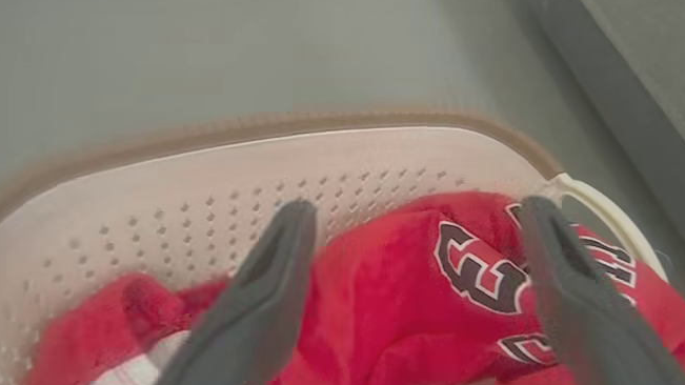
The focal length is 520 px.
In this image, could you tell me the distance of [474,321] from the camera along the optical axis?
0.286 meters

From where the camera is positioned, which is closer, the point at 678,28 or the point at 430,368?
the point at 430,368

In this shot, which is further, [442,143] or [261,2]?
[261,2]

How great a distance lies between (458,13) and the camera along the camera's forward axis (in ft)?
1.843

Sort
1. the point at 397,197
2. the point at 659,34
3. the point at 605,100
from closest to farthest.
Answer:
the point at 397,197 < the point at 659,34 < the point at 605,100

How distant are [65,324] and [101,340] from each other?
0.061ft

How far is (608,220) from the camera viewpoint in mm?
241

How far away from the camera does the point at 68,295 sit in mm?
267

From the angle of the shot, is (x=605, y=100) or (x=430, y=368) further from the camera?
(x=605, y=100)

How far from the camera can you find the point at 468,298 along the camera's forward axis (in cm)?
28.8

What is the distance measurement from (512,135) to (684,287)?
10.85 inches

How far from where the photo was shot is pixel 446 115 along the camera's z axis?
273 mm

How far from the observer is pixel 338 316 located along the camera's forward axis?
0.280 m

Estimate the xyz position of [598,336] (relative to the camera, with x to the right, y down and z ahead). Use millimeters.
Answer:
(35, 20, 66)

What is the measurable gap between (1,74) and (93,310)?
247mm

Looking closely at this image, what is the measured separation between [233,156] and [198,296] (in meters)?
0.107

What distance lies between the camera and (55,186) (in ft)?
0.727

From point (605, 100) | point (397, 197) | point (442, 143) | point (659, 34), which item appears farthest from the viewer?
point (605, 100)

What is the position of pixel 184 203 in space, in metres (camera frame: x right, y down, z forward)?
(-0.076, 0.005, 0.269)

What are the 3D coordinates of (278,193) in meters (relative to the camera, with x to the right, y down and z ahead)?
(-0.033, 0.000, 0.291)

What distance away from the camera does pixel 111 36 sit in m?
0.455

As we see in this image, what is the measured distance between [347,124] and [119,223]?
117mm

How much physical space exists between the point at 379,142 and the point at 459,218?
0.257 feet
